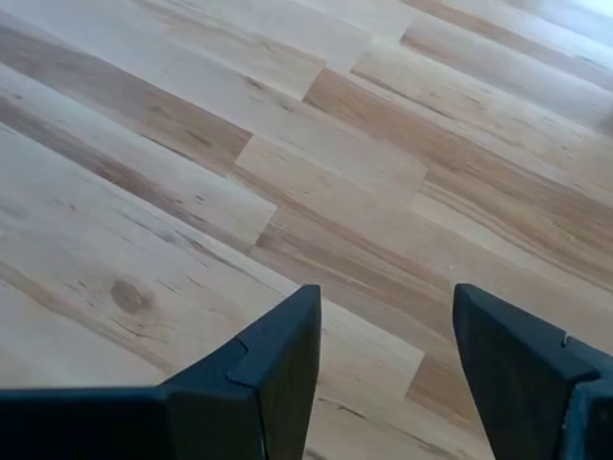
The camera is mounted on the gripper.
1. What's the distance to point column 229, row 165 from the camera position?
33.5 centimeters
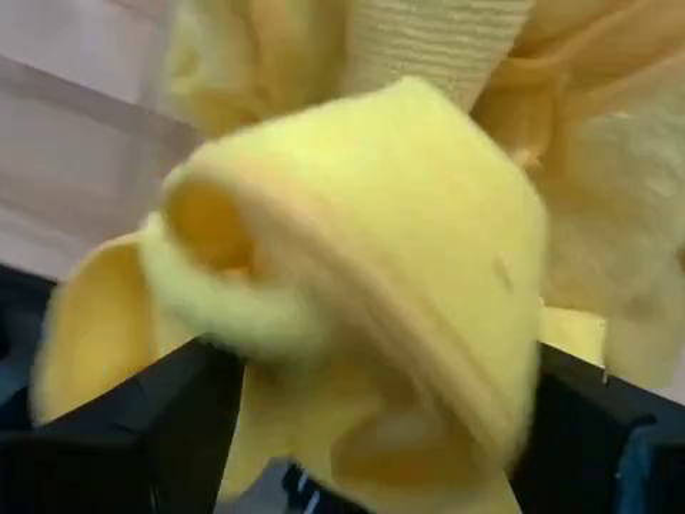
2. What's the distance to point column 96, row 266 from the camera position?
11.8 centimeters
